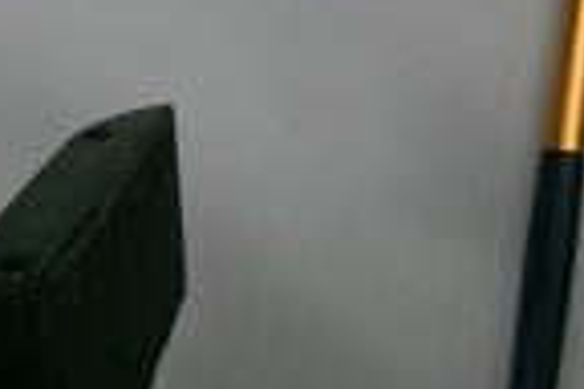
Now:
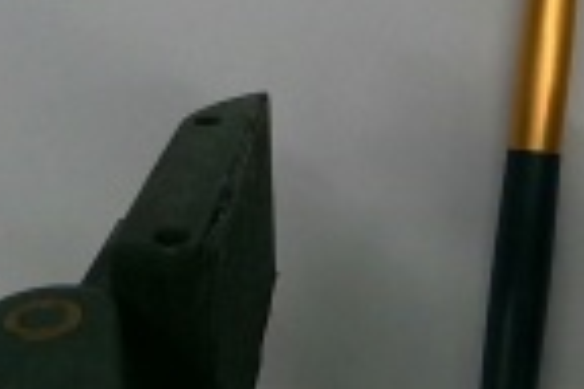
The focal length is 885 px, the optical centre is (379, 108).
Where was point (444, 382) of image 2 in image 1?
[480, 347]
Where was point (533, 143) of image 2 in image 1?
[565, 144]
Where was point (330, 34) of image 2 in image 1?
[395, 45]
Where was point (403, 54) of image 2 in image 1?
[456, 65]
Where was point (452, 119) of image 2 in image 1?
[495, 122]
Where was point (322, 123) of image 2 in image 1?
[385, 120]
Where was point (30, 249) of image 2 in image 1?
hidden
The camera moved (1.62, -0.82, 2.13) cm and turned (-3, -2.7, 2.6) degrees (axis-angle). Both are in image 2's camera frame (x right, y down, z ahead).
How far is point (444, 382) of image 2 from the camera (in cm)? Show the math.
Match in image 1: (480, 347)
Lens distortion: small
With the camera's turn undone = (480, 347) rotated by (3, 2.7, -2.6) degrees = (531, 294)
Parallax in y = 294 − 382 = -88 px
Pixels from centre = 294 − 108 = 186 px
Depth = (focal length × move down − pixels from centre × move ahead) ÷ parallax = (885 × (-0.82) − 186 × 2.13) ÷ (-88) = (-725.7 − 396.18) ÷ (-88) = -1121.88 ÷ (-88) = 12.7 cm
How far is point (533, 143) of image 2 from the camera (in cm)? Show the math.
Match in image 1: (565, 144)
Lens distortion: small
With the camera's turn undone = (565, 144) rotated by (3, 2.7, -2.6) degrees = (609, 88)
Parallax in x = 609 − 533 = 76 px
Pixels from centre = 609 − 379 = 230 px
Depth = (focal length × move right − pixels from centre × move ahead) ÷ parallax = (885 × 1.62 − 230 × 2.13) ÷ 76 = (1433.7 − 489.9) ÷ 76 = 943.8 ÷ 76 = 12.4 cm
